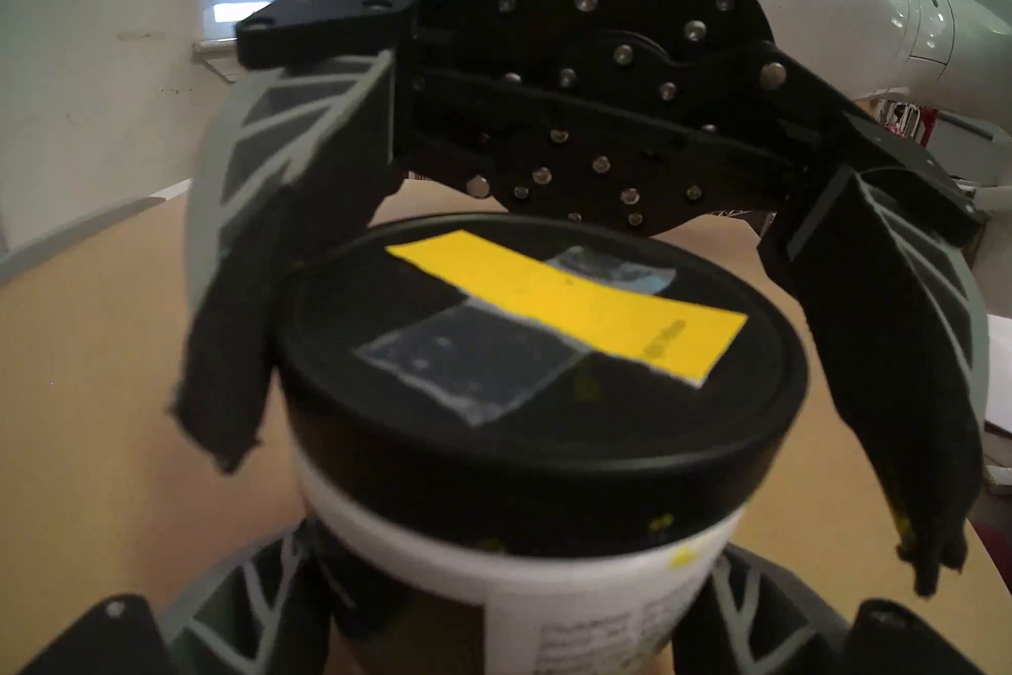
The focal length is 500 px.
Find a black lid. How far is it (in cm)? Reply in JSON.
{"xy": [619, 458], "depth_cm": 5.0}
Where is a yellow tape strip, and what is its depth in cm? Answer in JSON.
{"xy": [669, 335], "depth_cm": 6.8}
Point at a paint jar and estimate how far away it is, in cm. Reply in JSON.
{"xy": [528, 497], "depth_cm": 5.1}
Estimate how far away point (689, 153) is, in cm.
11.9
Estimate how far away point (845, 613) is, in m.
0.120
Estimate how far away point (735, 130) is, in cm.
11.6
